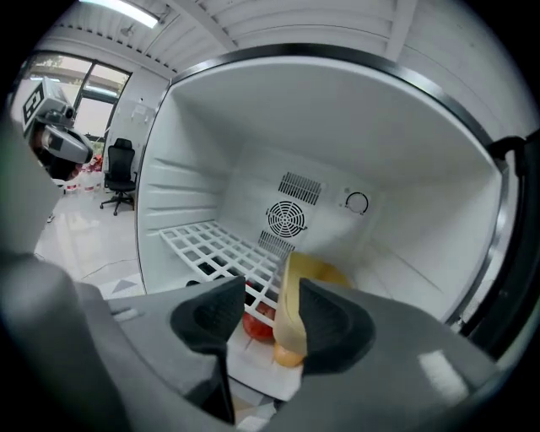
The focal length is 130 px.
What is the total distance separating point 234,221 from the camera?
1.089ft

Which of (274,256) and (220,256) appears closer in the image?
(220,256)

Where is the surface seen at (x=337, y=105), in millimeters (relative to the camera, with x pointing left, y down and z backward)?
(-55, -91, -80)

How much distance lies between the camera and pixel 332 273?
22.4 centimetres

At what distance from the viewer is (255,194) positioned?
305 mm

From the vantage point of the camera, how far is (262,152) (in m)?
0.29

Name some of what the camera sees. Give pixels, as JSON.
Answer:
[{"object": "yellow container", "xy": [308, 274]}]

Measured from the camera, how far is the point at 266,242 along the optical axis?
305mm

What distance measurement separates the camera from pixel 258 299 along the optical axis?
0.16m

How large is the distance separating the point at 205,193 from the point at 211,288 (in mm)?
252

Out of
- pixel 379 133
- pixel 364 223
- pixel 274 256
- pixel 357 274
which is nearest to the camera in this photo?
pixel 379 133

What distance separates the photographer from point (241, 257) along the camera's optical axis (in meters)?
0.23

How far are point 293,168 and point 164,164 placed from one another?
0.24m

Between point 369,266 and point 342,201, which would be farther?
point 342,201

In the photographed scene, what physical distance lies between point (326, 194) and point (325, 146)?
10.7 cm

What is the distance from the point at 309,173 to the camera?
258 millimetres

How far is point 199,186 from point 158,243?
14.5 centimetres

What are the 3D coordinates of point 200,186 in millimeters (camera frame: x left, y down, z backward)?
(152, -59, -250)
